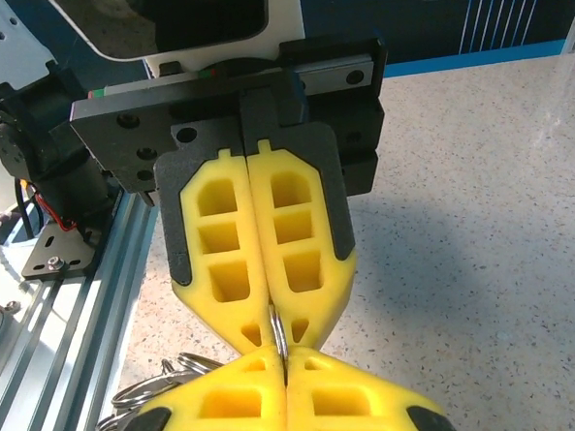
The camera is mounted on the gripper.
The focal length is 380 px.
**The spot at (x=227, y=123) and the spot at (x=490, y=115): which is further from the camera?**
the spot at (x=490, y=115)

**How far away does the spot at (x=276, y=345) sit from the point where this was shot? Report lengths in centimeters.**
9.0 cm

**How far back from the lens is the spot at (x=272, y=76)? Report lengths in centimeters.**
12.0 cm

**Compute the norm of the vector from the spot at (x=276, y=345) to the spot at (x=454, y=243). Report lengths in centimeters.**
29.3 cm

